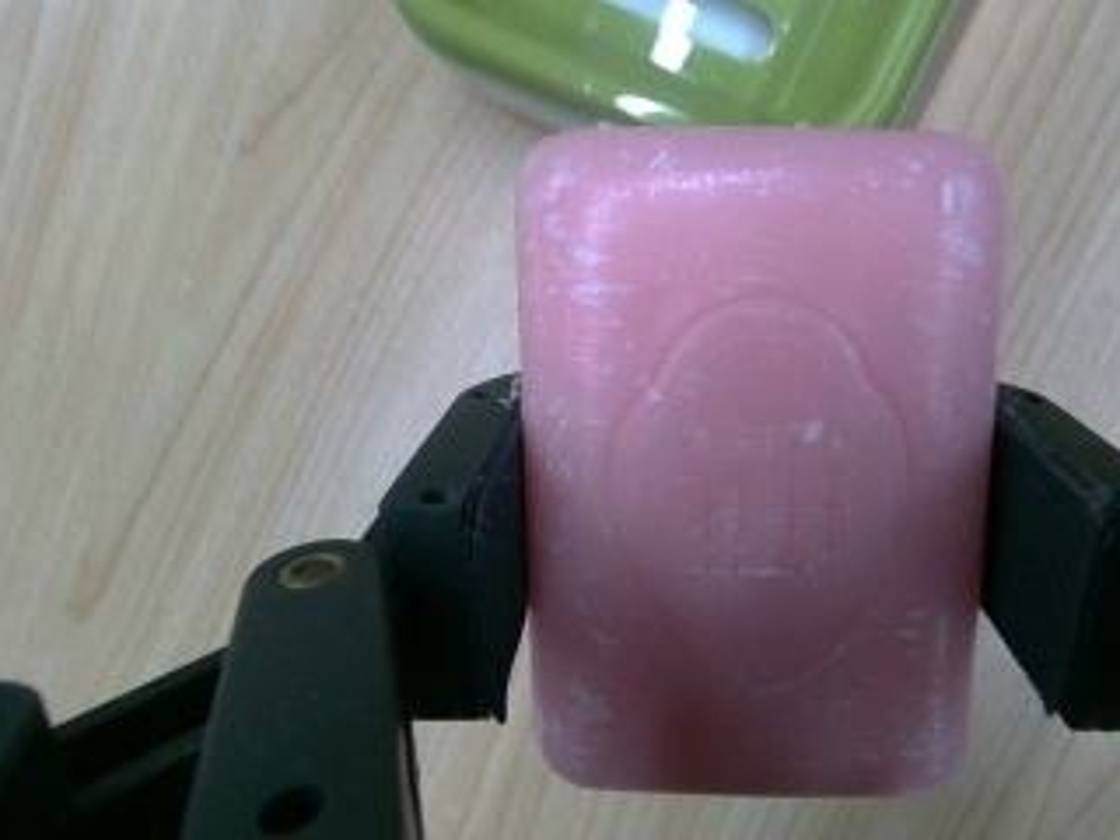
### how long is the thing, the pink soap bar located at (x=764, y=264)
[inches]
2.9 in

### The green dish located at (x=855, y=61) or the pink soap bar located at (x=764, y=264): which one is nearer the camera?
the pink soap bar

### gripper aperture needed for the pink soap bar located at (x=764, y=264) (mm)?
49 mm

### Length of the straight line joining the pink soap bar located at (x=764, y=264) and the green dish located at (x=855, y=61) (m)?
0.070 m

